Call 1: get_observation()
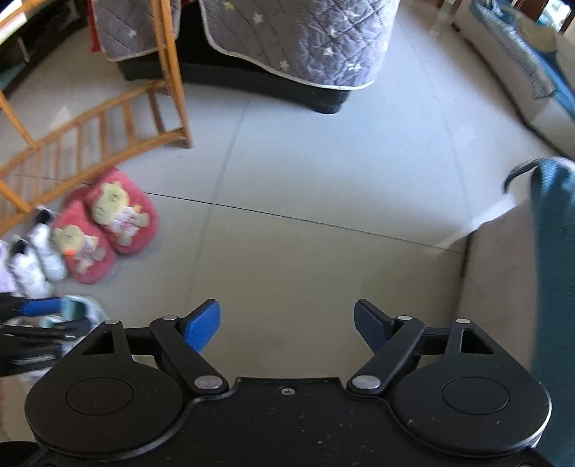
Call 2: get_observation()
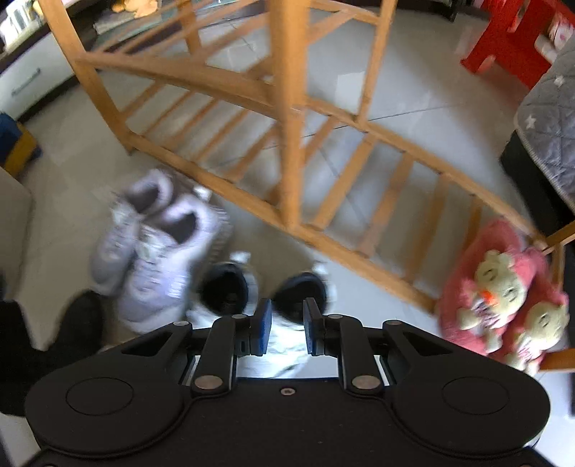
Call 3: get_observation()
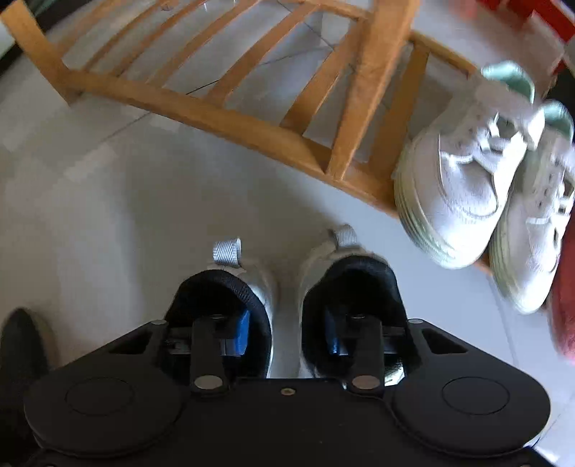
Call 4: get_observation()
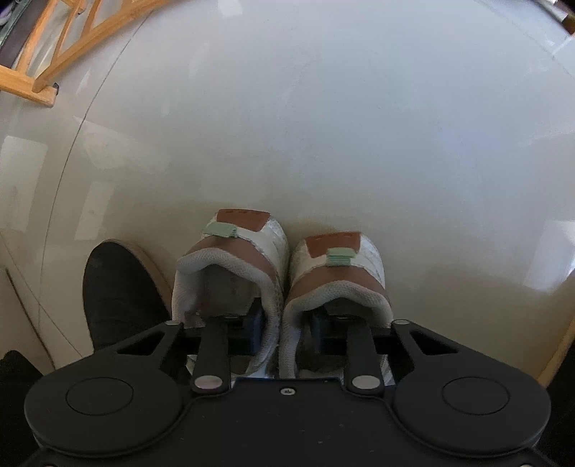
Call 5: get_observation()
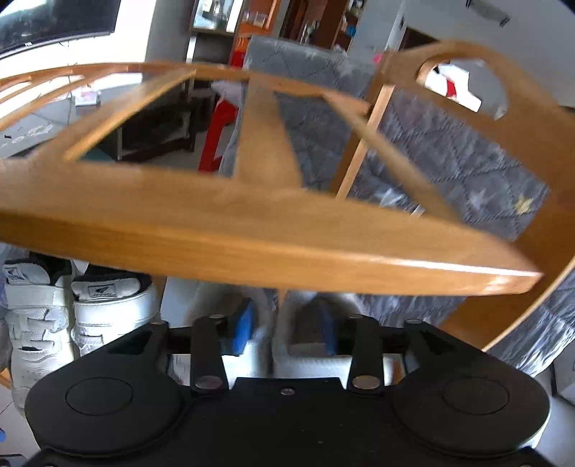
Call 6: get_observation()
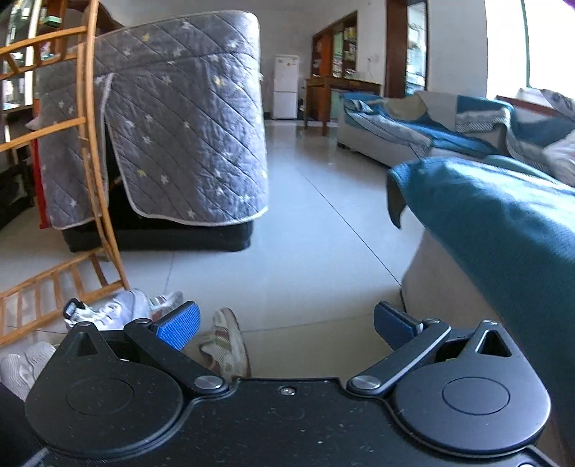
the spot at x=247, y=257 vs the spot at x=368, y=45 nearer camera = the spot at x=247, y=257
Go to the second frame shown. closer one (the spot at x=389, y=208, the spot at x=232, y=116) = the spot at x=389, y=208
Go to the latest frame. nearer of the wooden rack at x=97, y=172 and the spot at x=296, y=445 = the spot at x=296, y=445
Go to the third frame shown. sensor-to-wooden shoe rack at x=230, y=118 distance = 17 cm
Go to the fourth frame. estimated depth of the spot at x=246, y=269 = 10 cm
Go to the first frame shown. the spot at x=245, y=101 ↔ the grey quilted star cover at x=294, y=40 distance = 23 cm
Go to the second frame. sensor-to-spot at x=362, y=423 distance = 4 cm
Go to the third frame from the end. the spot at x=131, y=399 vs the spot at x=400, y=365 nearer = the spot at x=131, y=399
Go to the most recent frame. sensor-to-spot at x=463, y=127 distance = 148 cm
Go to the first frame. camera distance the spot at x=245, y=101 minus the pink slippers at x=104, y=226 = 21 cm
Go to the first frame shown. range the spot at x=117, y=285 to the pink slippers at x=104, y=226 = 10 cm
